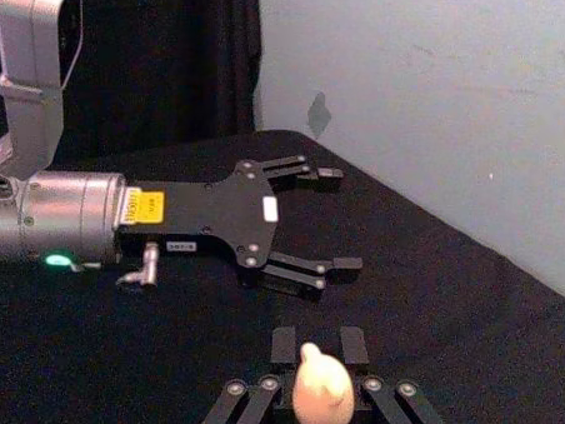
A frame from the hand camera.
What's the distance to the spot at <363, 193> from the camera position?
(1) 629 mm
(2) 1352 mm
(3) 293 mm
(1)
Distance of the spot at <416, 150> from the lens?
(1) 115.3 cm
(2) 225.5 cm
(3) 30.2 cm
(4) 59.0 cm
(4)
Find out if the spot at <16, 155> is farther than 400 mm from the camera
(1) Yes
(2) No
(2)
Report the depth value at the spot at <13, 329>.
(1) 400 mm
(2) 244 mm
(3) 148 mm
(1)
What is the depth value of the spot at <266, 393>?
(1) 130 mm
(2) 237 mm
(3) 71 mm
(1)
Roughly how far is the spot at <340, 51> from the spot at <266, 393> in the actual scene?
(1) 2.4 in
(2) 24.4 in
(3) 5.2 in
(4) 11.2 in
(2)
